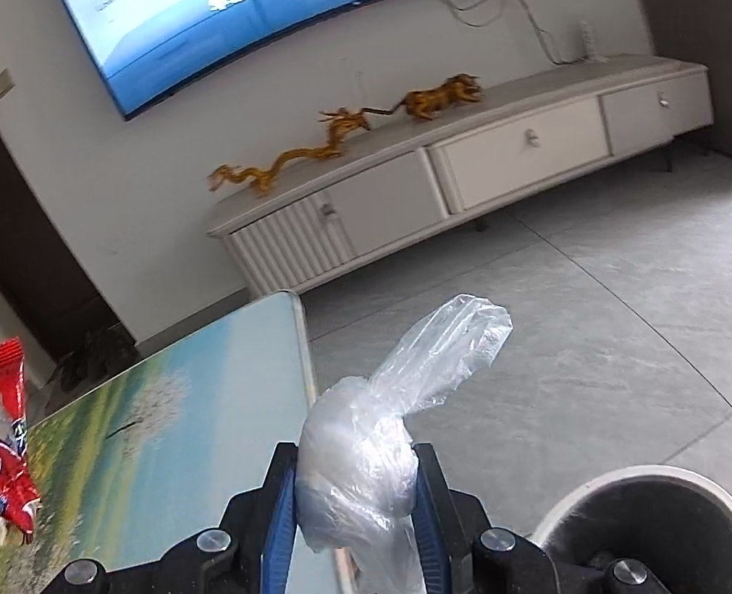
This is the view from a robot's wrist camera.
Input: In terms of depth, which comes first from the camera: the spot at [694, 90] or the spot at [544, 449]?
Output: The spot at [544, 449]
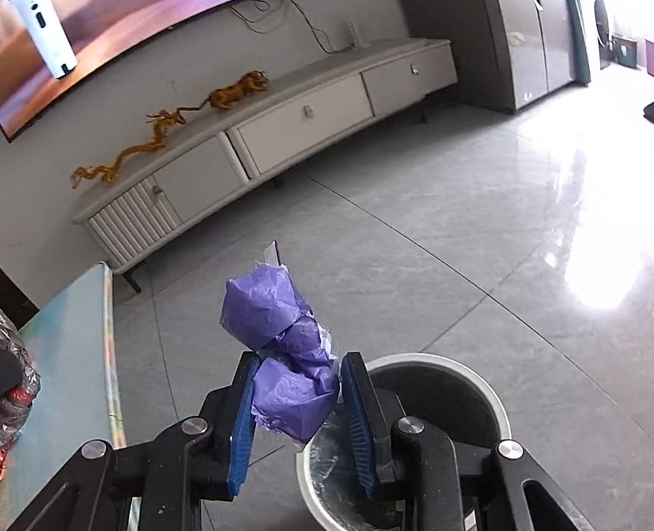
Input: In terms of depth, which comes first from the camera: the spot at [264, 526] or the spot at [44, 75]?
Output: The spot at [264, 526]
